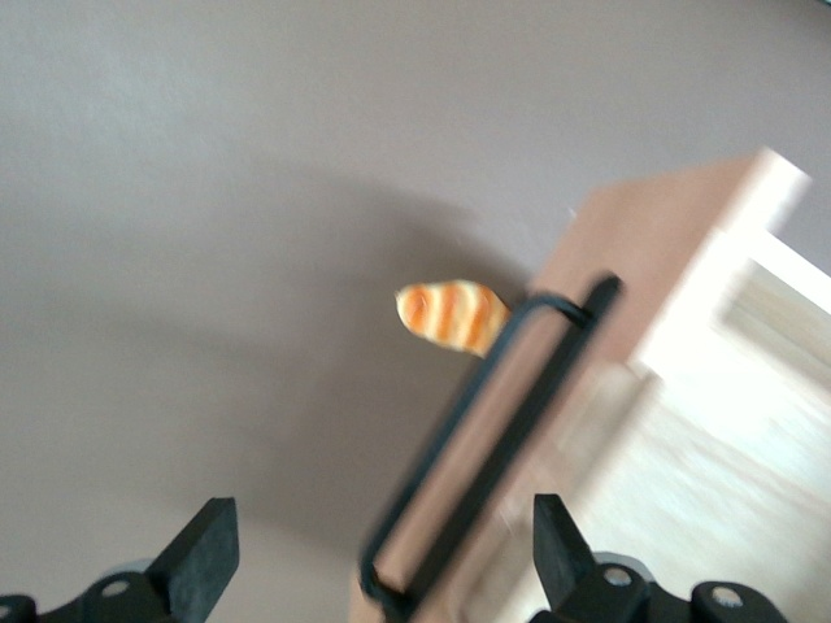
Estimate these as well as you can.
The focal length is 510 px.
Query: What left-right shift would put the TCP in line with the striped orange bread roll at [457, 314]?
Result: My estimate is 4.9cm right.
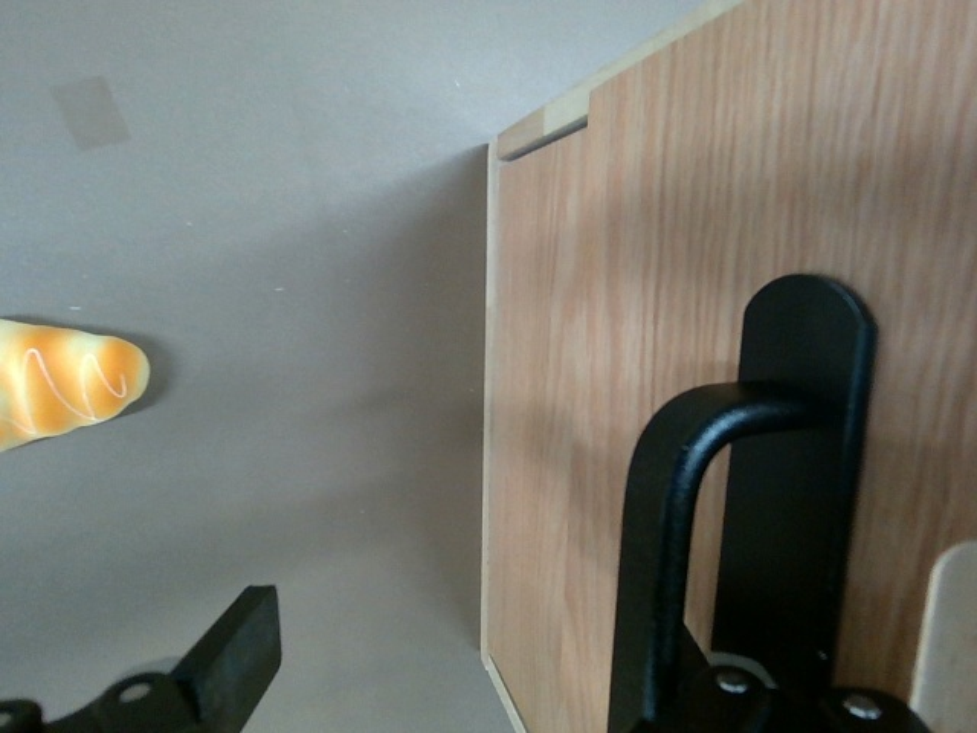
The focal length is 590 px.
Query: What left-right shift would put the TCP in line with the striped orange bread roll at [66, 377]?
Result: My estimate is 18.4cm left.
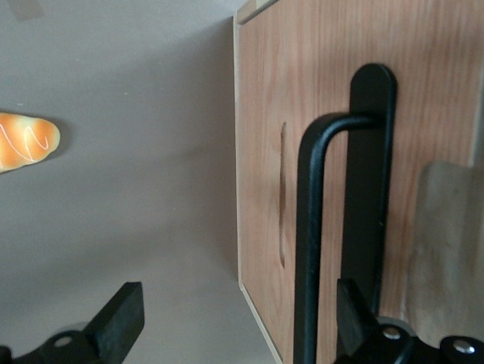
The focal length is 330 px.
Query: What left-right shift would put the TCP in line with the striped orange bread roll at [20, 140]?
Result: My estimate is 20.7cm left.
